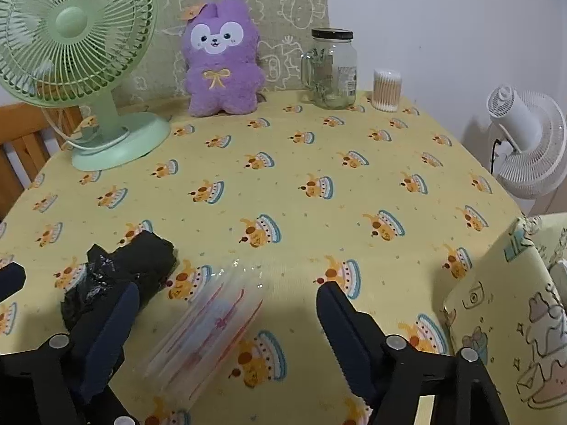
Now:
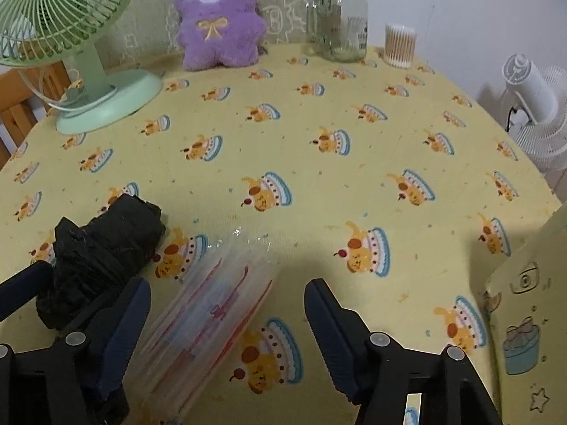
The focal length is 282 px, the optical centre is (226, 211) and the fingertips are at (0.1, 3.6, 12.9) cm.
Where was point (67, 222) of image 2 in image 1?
[98, 248]
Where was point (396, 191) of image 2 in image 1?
[370, 229]
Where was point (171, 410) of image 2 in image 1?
[182, 401]
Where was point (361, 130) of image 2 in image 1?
[344, 175]
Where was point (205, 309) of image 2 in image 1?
[210, 321]
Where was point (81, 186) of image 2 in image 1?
[100, 220]
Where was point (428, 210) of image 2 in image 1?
[397, 244]
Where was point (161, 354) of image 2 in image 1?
[175, 355]
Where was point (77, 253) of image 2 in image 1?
[105, 274]
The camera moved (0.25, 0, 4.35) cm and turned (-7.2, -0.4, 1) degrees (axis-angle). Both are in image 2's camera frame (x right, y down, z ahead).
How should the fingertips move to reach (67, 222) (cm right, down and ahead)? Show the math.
Same point in image 1: (98, 248)
Lens distortion: too large to triangulate
Depth: about 14.4 cm
Right of the camera: about -9.2 cm
Down from the camera: about 0.6 cm
From the fingertips = (right, down, depth) - fingertips = (-9.2, 0.6, 14.4) - (0.1, 3.6, 12.9) = (-9.3, -3.0, 1.5) cm
Between the fingers? no
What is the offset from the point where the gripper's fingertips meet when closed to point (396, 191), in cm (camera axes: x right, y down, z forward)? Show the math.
Same point in image 1: (370, 229)
Lens distortion: too large to triangulate
Depth: about 18.3 cm
Right of the camera: about 12.7 cm
Down from the camera: about -1.5 cm
From the fingertips = (right, down, depth) - fingertips = (12.7, -1.5, 18.3) - (0.1, 3.6, 12.9) = (12.6, -5.1, 5.4) cm
Between the fingers? no
